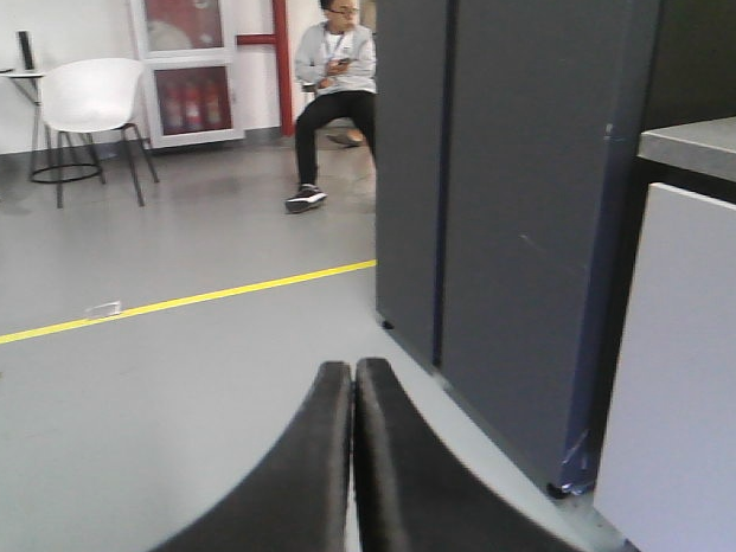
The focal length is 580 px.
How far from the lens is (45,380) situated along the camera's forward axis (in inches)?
67.65

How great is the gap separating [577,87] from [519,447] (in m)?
0.759

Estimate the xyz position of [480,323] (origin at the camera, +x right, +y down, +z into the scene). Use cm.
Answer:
(26.7, 11.4, 141.2)

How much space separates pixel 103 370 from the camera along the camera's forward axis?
5.800 ft

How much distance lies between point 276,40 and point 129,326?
3.069 metres

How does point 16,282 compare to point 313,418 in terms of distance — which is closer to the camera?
point 313,418

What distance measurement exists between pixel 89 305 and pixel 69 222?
1.063 m

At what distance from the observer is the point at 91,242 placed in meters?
2.721

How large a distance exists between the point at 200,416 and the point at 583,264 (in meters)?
1.047

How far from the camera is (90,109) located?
3.184 metres

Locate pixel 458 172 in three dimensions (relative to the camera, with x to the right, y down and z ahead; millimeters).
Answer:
(209, -243, 1366)

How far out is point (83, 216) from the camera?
306.8cm

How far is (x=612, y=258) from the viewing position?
1015 millimetres

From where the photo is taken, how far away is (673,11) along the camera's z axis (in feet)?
2.987

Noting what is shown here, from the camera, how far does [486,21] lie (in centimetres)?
116.2

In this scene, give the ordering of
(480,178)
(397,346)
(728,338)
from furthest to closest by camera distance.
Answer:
(397,346) > (480,178) > (728,338)

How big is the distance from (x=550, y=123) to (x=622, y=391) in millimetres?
485

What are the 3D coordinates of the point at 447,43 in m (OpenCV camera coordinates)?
(0.176, -0.518, 1.292)

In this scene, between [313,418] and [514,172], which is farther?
[514,172]

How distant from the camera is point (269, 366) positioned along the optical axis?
177.1 cm

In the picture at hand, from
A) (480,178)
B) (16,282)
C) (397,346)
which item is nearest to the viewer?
(480,178)

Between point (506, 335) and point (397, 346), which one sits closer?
point (506, 335)

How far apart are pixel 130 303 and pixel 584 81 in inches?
69.33
